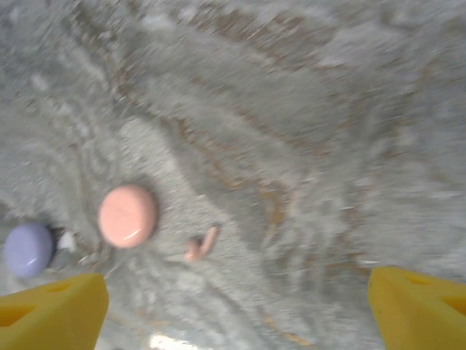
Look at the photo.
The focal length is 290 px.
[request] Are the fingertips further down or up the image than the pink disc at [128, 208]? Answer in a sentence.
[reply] In the image, the fingertips appear further down.
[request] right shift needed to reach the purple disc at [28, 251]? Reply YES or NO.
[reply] NO
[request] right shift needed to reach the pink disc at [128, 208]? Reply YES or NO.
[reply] NO
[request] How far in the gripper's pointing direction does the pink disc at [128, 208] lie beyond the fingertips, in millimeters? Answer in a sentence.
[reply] The remaining forward travel before the fingers are even with the pink disc at [128, 208] is 118 mm.
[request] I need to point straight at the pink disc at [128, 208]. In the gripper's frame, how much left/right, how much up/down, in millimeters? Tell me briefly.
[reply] You'd move 83 mm left and 47 mm down.
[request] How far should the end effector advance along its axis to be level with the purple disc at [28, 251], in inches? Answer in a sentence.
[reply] The along-axis distance from the fingertips to the purple disc at [28, 251] works out to 5.0 in.
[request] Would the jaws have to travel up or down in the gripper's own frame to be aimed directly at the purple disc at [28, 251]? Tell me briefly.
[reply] It's down in the gripper's frame.
